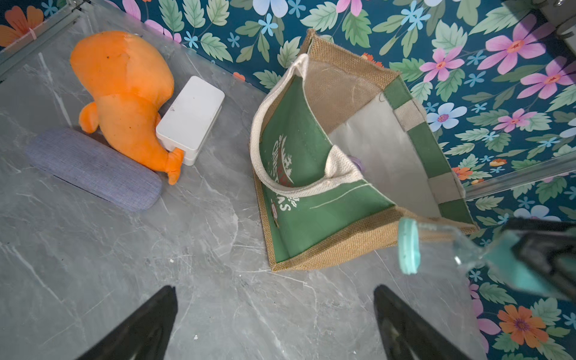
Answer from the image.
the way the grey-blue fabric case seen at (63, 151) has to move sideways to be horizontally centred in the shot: right.
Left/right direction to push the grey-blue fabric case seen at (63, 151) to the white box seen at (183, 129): right.
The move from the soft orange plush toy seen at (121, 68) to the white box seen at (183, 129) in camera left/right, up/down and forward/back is 6.5 centimeters right, 6.9 centimeters down and 4.6 centimeters forward.
